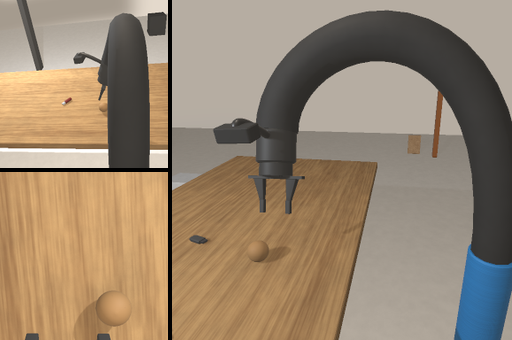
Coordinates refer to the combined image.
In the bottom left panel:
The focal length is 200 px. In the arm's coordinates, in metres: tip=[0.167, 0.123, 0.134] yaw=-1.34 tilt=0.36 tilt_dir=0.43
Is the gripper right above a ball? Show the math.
Ball: pixel (114, 308)
Where the gripper would land: (74, 302)
Offset right in the picture: about 0.046 m
Offset up in the picture: about 0.005 m (as if seen from straight overhead; perspective puts the point's pixel below the landing spot)
Picture right, in the arm's axes = (cos(yaw), sin(yaw)) = (cos(-1.34), sin(-1.34)) = (0.229, -0.973)
Picture up, in the arm's axes = (-sin(yaw), cos(yaw)) = (0.973, 0.229)
Move = offset right * picture right + offset up * picture up = 0.046 * (0.229, -0.973) + 0.005 * (0.973, 0.229) = (0.015, -0.044) m
Goal = tip + move = (0.167, 0.123) + (0.015, -0.044) = (0.182, 0.079) m
Length of the move = sqrt(0.015^2 + (-0.044)^2) = 0.046 m
Lined up (within 0.02 m)? 0.046 >= 0.02, so no
